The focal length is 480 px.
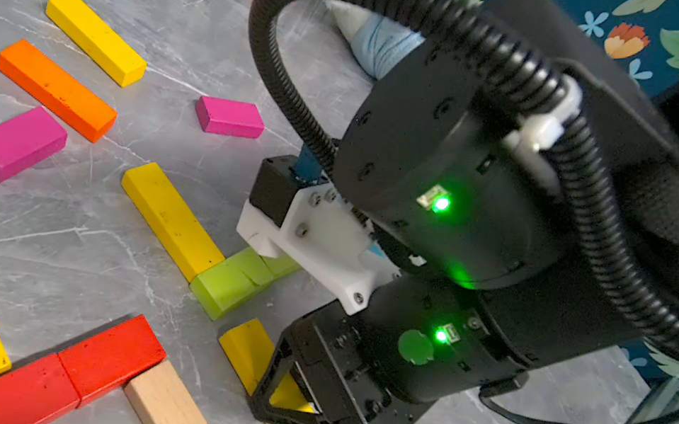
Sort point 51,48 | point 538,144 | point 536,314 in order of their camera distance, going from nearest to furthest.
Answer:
point 538,144 → point 536,314 → point 51,48

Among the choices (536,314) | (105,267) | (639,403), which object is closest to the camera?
(536,314)

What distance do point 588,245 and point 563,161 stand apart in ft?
0.09

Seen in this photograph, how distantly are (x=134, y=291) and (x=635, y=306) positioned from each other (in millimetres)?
248

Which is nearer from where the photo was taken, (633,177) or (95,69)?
(633,177)

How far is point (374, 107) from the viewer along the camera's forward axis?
0.547 feet

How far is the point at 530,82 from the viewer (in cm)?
11.9

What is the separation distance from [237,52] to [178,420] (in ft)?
1.30

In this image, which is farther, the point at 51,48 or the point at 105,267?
the point at 51,48

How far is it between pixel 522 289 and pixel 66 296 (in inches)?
9.19

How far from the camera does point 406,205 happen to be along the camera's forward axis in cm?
14.9

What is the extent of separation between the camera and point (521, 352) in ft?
0.65

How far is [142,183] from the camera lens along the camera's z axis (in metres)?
0.33

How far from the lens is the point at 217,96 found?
1.541 feet

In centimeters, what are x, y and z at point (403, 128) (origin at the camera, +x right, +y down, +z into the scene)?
(1.5, -2.1, 15.2)

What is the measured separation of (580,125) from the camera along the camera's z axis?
0.419 ft

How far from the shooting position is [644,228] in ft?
0.52

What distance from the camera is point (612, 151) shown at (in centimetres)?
15.4

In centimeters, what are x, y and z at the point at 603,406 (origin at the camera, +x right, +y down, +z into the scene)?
(26.2, 19.5, 57.1)

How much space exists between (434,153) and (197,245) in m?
0.23

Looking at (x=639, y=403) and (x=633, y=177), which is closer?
(x=633, y=177)

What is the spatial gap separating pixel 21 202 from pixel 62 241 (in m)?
0.04

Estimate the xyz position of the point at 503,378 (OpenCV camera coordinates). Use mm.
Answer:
(65, 66, 218)
